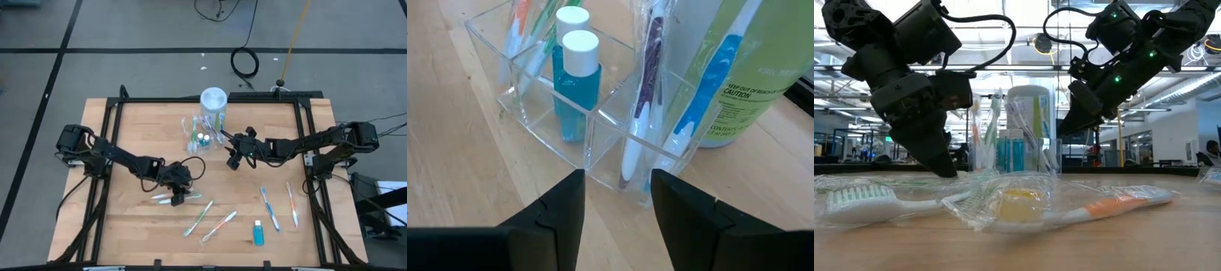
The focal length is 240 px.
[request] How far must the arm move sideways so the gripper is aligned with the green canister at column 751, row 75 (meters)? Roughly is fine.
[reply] 0.09 to the right
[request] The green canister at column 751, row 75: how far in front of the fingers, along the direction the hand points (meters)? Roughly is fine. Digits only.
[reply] 0.06
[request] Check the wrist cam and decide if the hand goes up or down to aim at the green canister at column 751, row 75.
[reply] up
